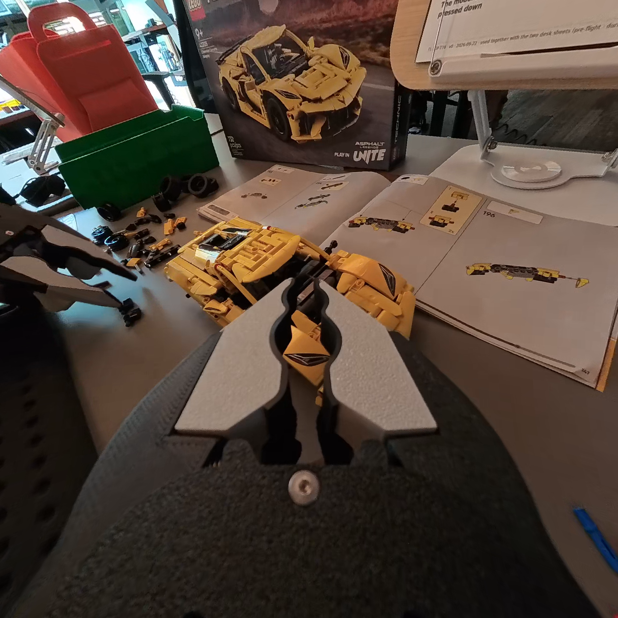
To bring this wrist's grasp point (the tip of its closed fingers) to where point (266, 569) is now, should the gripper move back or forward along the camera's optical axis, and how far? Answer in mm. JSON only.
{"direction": "back", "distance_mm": 112}

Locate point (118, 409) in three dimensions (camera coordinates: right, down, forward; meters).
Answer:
(-0.169, 0.089, 0.230)

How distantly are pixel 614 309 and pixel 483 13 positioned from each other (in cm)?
28.3

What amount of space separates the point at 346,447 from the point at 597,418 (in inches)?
6.21

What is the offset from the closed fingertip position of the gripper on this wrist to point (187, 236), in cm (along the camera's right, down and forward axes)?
(-19.1, -10.0, 25.9)

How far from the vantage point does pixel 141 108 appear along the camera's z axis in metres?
0.90

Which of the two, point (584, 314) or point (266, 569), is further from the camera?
point (584, 314)

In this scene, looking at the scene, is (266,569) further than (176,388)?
No

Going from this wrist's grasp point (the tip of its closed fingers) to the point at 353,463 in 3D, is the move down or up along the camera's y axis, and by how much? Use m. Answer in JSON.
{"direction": "down", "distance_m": 0.049}

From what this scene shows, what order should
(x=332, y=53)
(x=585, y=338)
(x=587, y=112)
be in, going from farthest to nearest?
(x=587, y=112)
(x=332, y=53)
(x=585, y=338)

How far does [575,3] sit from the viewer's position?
0.652ft

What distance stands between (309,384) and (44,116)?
3.739ft

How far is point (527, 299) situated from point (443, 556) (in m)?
0.25

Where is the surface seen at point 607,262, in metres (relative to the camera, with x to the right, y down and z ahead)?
(0.270, -0.042, 0.235)

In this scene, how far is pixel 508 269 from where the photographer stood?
0.25 m

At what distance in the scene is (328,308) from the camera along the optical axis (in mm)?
108

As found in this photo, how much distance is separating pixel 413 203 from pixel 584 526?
1.006 feet

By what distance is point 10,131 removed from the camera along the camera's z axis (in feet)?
7.47

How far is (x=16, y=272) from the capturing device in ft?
0.83

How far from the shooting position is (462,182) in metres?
0.36

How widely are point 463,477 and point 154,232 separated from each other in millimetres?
510

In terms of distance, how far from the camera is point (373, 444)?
0.196 ft

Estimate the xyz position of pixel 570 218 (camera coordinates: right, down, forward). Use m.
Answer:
(0.278, -0.096, 0.276)

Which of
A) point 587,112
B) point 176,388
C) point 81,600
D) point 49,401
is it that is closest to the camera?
point 81,600

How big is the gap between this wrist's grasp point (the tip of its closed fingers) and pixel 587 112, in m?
2.98

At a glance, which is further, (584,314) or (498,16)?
(498,16)

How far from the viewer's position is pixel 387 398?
2.80 inches
